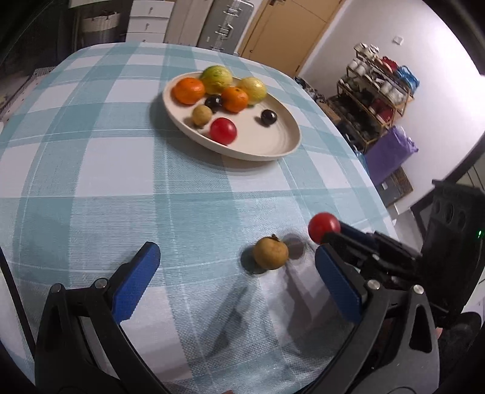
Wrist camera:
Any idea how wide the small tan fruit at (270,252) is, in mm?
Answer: 29 mm
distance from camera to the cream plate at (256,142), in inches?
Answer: 10.1 in
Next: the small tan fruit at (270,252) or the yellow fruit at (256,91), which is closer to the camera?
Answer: the small tan fruit
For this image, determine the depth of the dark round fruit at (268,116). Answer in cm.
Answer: 28.1 cm
